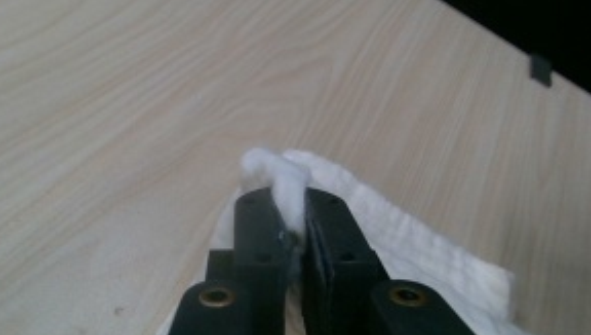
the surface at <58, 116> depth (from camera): 205 mm.
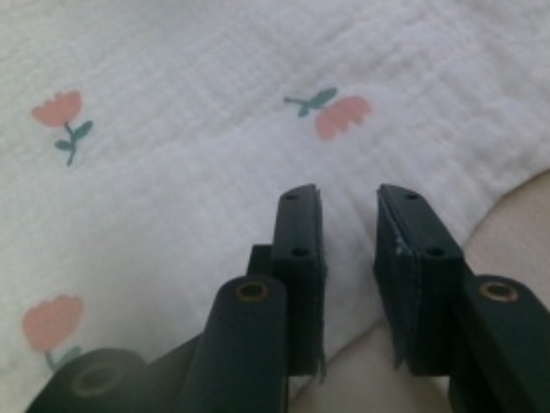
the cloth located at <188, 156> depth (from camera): 137 mm.
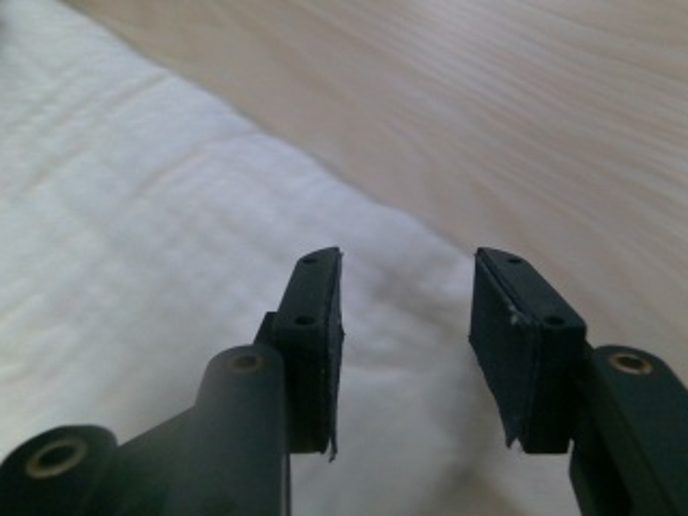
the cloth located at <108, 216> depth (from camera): 169 mm.
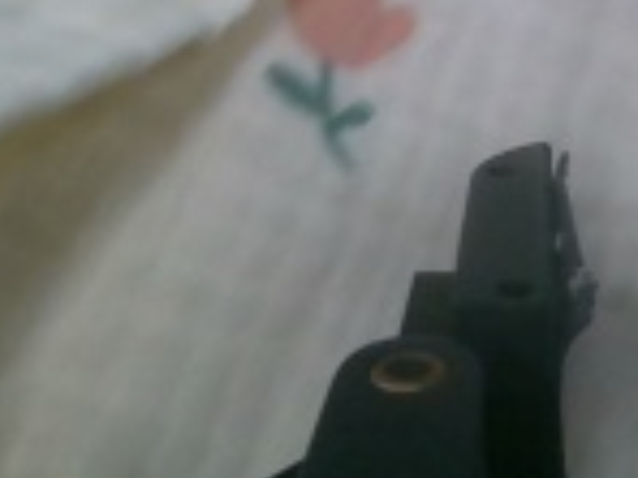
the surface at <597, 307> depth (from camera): 104 mm.
